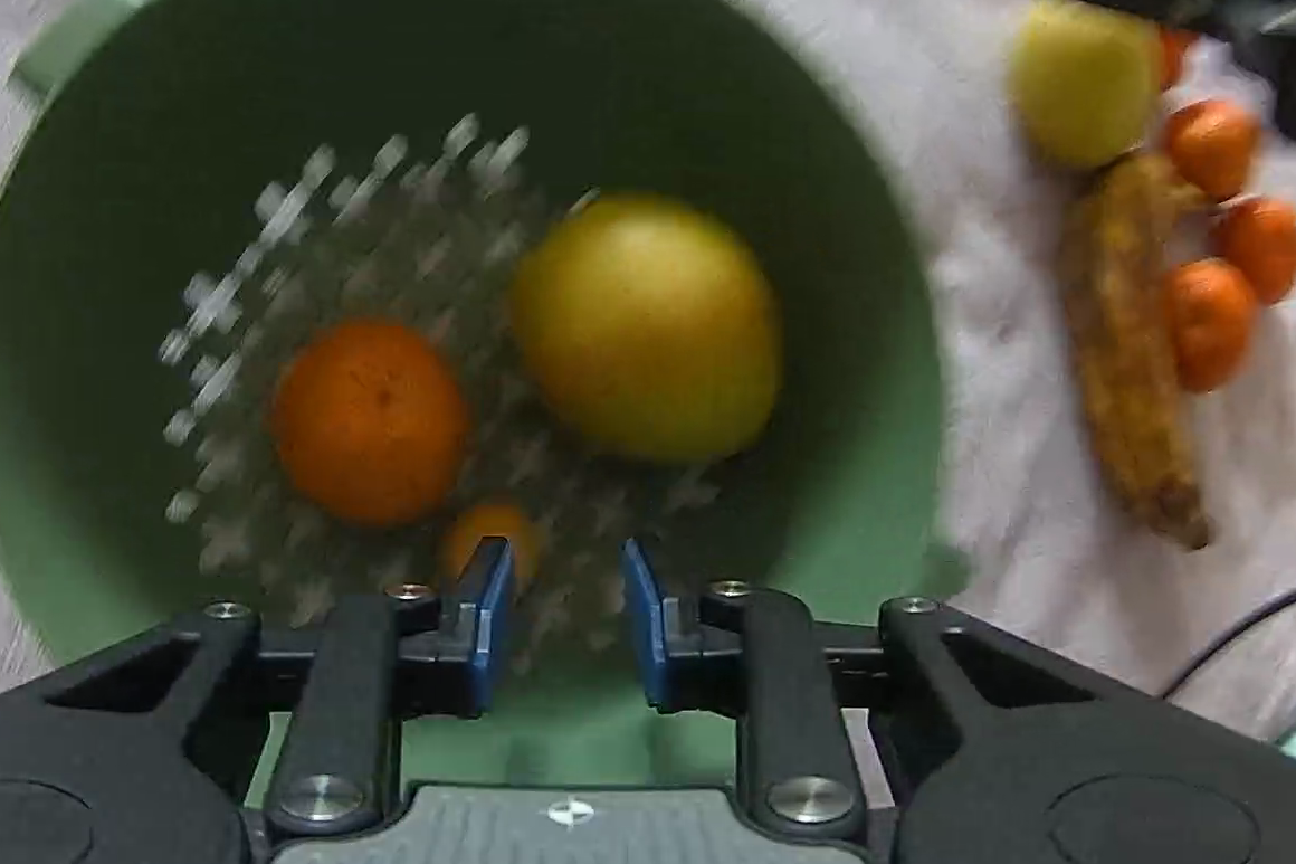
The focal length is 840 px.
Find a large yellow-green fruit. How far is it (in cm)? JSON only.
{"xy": [644, 328], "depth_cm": 18.0}
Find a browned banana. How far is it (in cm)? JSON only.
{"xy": [1130, 350], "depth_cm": 23.5}
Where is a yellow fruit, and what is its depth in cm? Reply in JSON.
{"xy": [1085, 82], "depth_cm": 23.9}
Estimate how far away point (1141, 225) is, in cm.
24.2
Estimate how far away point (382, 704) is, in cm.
7.7
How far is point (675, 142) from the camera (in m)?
0.198
